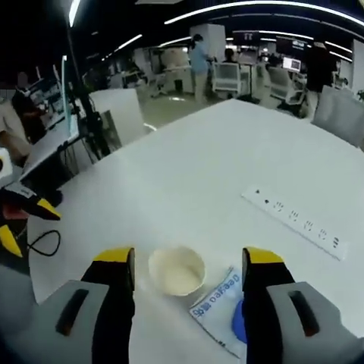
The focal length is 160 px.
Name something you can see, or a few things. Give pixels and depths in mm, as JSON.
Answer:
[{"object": "cup", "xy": [177, 270], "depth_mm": 248}, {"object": "power strip", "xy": [295, 223], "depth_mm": 264}]

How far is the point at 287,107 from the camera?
79.35 inches

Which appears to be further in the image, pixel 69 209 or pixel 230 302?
pixel 69 209

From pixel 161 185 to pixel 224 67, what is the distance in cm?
269.6

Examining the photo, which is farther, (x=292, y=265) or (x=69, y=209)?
(x=69, y=209)

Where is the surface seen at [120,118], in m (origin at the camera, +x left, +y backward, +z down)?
(0.752, -1.758, -0.770)

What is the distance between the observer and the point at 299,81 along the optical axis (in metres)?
1.88

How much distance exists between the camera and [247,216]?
0.30m

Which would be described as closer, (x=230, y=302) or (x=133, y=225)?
(x=230, y=302)

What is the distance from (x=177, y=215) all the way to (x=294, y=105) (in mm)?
2738

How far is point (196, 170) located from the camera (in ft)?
1.40

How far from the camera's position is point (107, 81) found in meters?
3.75

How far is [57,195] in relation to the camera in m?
0.41

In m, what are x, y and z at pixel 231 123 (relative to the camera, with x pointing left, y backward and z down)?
(-0.202, -0.602, -0.236)

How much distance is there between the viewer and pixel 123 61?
3624 mm

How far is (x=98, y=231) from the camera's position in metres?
0.32

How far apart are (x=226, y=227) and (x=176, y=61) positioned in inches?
209.27

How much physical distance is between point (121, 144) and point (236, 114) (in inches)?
65.99
